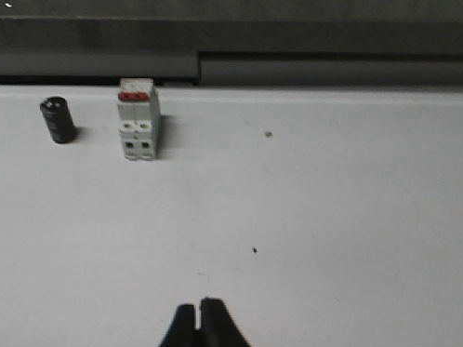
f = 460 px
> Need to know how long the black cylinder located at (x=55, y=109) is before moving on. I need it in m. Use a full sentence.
The maximum extent of the black cylinder located at (x=55, y=109) is roughly 0.052 m.
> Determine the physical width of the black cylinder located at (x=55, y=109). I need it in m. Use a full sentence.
The black cylinder located at (x=55, y=109) has a width of 0.028 m.
